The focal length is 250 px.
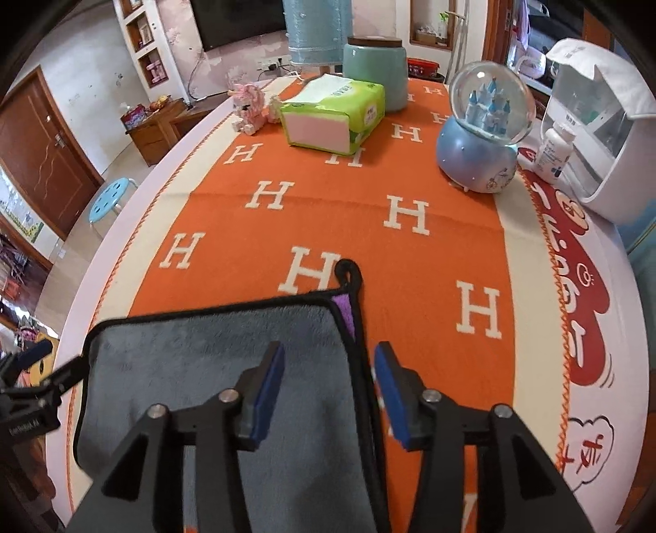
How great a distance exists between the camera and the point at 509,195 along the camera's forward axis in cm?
24.2

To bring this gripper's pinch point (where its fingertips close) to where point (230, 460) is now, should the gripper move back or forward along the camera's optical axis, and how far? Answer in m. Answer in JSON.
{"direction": "back", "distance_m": 0.079}

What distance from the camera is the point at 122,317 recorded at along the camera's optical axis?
0.195 metres

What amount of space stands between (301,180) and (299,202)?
3.7 cm

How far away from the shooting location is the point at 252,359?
0.552 ft

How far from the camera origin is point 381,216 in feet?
0.767

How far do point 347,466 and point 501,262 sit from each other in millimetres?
217

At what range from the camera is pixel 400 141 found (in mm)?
298

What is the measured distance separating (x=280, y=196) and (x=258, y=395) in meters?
0.223

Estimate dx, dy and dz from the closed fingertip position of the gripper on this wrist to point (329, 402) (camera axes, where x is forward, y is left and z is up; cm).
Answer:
(1.8, 0.1, -4.0)

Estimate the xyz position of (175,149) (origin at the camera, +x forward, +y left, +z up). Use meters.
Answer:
(0.372, 0.301, 0.260)

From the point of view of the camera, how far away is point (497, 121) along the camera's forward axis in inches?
6.80

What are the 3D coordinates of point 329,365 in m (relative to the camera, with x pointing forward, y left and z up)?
(0.161, 0.000, -0.055)

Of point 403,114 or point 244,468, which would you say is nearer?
point 244,468

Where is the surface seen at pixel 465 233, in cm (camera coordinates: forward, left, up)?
(21.8, -13.4, 4.8)

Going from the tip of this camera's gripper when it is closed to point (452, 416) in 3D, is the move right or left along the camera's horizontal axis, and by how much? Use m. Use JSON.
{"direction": "right", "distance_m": 0.038}

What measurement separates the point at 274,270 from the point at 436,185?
20.0cm

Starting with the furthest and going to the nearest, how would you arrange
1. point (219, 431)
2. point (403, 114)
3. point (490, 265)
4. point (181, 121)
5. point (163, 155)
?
point (163, 155), point (181, 121), point (403, 114), point (490, 265), point (219, 431)

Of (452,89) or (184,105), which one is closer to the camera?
(452,89)

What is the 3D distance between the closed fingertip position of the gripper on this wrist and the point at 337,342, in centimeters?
3.9

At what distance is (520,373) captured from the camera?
15.2 cm

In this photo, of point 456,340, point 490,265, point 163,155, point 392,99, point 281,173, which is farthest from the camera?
point 163,155

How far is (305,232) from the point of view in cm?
23.2

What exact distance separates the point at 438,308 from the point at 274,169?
244mm

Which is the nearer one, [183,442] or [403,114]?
[183,442]

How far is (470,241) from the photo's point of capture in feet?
0.699

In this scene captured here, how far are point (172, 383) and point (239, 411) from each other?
0.137 m
